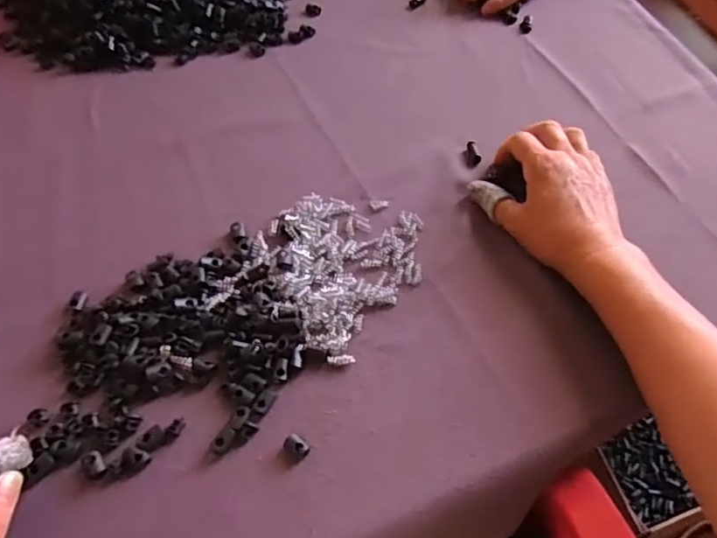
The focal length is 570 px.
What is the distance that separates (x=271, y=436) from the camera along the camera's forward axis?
0.373 meters

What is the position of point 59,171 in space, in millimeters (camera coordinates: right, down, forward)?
(-252, -84, 541)

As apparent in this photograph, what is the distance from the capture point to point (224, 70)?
0.591 metres

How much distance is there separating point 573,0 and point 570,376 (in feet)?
1.582

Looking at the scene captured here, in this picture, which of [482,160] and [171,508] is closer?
[171,508]

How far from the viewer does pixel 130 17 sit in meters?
0.603

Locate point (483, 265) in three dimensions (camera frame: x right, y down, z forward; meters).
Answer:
(0.098, -0.003, 0.432)

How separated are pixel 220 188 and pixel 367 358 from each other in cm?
20.5

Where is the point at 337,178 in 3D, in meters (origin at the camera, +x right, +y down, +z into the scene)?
(-0.015, -0.078, 0.497)

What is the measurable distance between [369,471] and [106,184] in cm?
34.2

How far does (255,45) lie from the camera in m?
0.604

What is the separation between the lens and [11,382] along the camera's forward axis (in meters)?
0.416

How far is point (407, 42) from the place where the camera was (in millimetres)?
609

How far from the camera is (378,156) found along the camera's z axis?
509 millimetres

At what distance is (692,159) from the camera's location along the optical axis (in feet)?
1.581

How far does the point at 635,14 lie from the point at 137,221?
569 millimetres

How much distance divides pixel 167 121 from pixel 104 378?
10.44 inches

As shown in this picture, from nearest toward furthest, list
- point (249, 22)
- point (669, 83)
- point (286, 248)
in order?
1. point (286, 248)
2. point (669, 83)
3. point (249, 22)

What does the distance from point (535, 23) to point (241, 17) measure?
31.5 centimetres

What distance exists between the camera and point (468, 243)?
0.445m

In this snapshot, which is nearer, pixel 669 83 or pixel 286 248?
pixel 286 248

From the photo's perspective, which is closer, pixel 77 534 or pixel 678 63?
pixel 77 534

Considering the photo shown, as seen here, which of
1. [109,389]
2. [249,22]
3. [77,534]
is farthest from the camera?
[249,22]
